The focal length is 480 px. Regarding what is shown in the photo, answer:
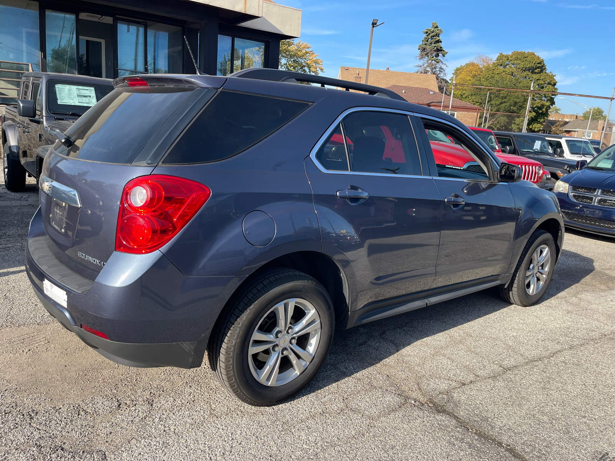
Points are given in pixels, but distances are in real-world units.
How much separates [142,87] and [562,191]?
8.42m

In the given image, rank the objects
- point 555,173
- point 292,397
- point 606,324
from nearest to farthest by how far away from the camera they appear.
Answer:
point 292,397 → point 606,324 → point 555,173

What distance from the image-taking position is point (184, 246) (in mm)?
2279

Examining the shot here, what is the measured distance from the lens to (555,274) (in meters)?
6.18

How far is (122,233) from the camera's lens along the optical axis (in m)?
2.28

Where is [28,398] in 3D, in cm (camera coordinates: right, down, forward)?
(-155, 94, 268)

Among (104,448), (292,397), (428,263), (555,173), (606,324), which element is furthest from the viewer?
(555,173)

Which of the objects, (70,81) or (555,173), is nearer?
(70,81)

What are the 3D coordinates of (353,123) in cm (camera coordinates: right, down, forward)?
(30, -70, 313)

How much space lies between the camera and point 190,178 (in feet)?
7.61

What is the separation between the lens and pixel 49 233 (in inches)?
112

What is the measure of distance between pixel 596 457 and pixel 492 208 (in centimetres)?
200

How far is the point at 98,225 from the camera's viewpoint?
7.82 ft

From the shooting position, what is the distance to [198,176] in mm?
2344

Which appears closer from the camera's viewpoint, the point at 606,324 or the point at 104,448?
the point at 104,448

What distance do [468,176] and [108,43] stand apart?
17.5 m

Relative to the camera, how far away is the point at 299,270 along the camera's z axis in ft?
9.82

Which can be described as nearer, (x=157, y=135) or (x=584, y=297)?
(x=157, y=135)

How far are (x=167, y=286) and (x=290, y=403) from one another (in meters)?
1.13

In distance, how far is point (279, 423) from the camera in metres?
2.67

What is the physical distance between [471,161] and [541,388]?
6.44 ft

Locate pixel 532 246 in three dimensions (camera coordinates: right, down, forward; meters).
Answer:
(2.15, 0.16, 4.59)

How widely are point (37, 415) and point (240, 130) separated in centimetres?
186
